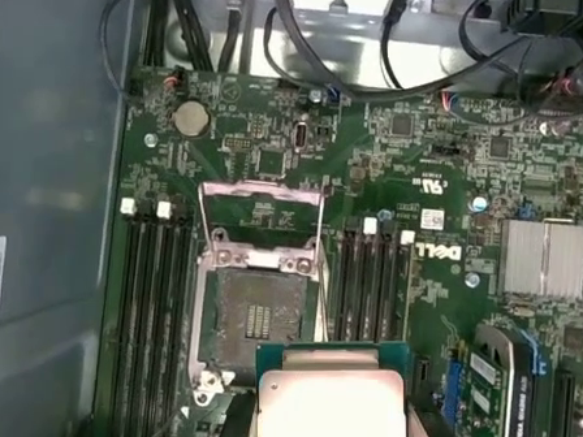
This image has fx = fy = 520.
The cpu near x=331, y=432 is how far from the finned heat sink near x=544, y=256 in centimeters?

19.4

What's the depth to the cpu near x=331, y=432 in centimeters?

15.1

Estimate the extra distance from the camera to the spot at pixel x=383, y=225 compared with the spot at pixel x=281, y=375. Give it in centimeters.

13.3

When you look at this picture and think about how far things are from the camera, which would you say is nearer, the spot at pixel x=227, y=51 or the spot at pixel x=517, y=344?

spot at pixel x=517, y=344

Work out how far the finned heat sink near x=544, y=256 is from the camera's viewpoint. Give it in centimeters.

28.7

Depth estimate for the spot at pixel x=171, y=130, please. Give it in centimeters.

30.6

